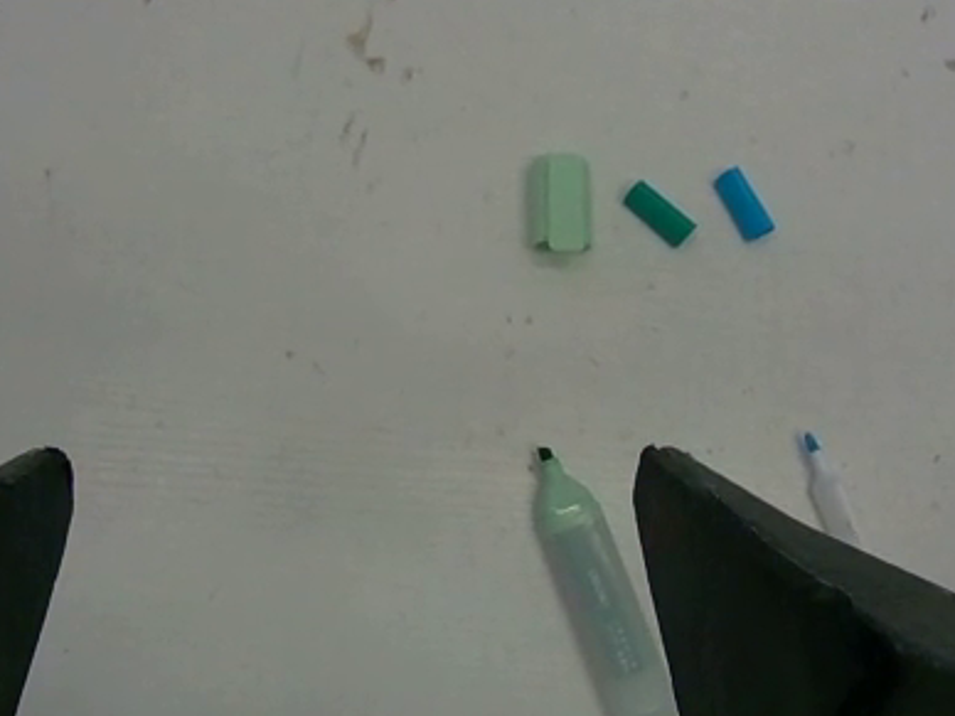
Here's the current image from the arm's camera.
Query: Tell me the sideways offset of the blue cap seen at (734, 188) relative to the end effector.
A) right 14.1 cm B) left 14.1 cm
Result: A) right 14.1 cm
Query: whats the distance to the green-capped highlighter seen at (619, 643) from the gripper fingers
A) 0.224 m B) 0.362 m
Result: A) 0.224 m
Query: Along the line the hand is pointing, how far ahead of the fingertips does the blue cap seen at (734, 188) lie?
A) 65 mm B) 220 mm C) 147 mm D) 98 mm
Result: B) 220 mm
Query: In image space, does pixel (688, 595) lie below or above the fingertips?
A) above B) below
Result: B) below
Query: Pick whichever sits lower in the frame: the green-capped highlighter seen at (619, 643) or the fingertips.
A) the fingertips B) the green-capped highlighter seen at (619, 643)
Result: B) the green-capped highlighter seen at (619, 643)
